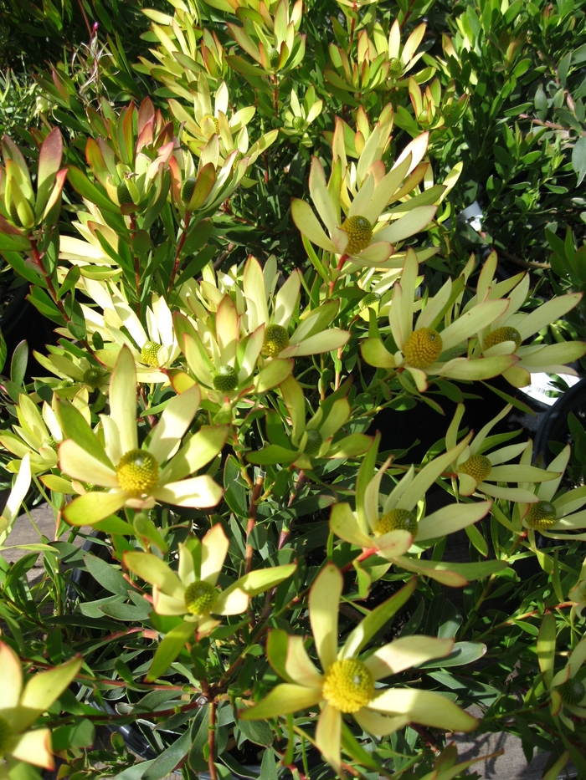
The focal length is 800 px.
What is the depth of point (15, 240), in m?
0.433
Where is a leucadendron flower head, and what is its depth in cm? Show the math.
Location: (354, 674)
Edges: (267, 652), (476, 721)
Apparent size = √((476 - 267)² + (721 - 652)²) = 220 px
True size ≈ 9.4 cm
Depth = focal length × true size / apparent size = 800 × 9.4 / 220 = 34.2 cm
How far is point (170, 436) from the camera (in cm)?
38.5
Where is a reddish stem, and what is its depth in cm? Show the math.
Location: (253, 519)
Edges: (246, 573), (258, 476)
Apparent size = √((258 - 246)² + (573 - 476)²) = 98 px
True size ≈ 5.5 cm
Depth = focal length × true size / apparent size = 800 × 5.5 / 98 = 44.9 cm
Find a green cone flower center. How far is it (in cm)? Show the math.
Location: (348, 685)
Edges: (347, 711), (348, 658)
Apparent size = √((348 - 347)² + (711 - 658)²) = 53 px
True size ≈ 2.3 cm
Depth = focal length × true size / apparent size = 800 × 2.3 / 53 = 34.7 cm
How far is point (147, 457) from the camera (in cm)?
37.6
